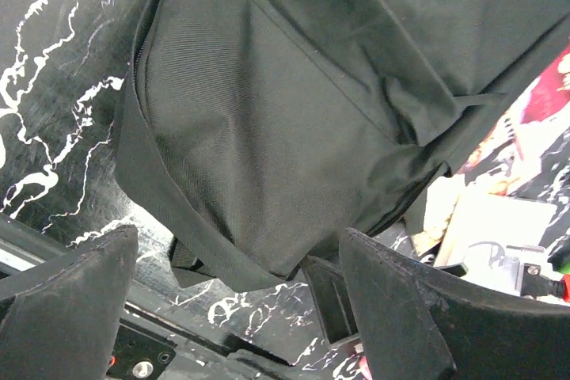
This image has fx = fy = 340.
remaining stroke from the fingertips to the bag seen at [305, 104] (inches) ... 6.2
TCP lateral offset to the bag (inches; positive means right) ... 2.2
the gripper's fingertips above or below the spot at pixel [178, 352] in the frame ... above
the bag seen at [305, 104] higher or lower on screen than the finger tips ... higher
